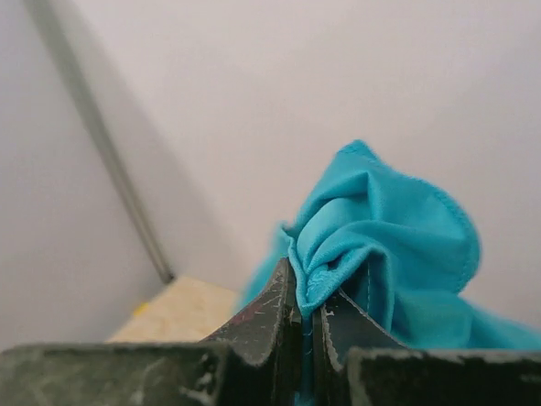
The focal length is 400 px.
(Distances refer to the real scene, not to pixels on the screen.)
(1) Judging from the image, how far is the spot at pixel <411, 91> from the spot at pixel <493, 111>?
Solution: 106 mm.
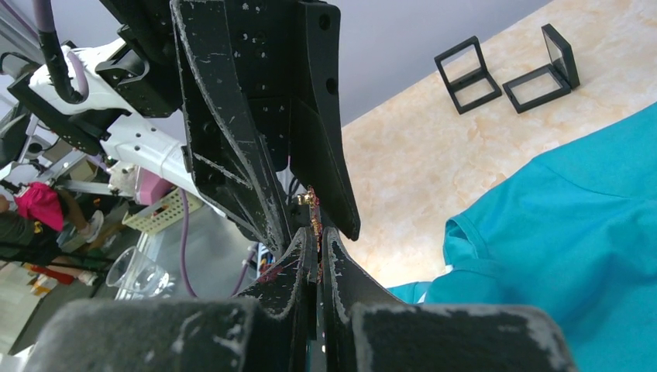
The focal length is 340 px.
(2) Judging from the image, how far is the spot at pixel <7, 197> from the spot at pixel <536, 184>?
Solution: 3044 mm.
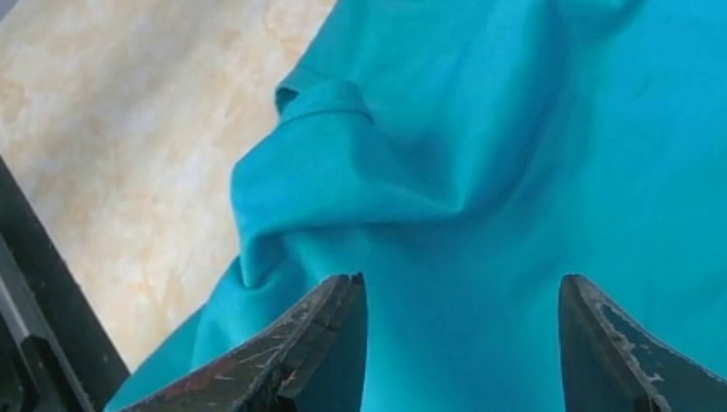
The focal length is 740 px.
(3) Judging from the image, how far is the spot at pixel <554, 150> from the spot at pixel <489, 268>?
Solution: 60 mm.
